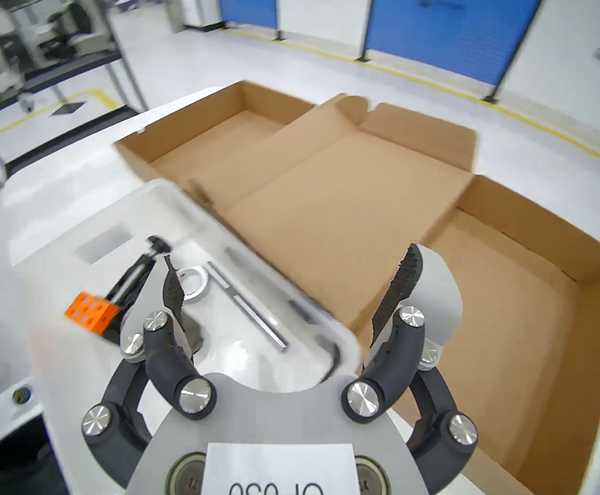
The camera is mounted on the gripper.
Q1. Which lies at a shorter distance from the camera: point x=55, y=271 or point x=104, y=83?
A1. point x=55, y=271

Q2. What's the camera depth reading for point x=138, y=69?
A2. roughly 2.36 m

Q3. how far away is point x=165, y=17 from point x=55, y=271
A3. roughly 5.29 m

